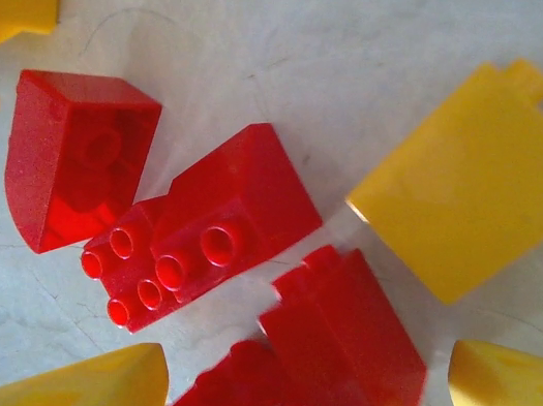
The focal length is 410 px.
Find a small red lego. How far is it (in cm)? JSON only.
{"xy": [239, 208], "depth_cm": 8.5}
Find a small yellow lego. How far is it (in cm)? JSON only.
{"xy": [487, 178], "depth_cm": 7.6}
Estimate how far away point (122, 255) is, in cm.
11.1
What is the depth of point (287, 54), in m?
0.10
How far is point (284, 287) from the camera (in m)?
0.09
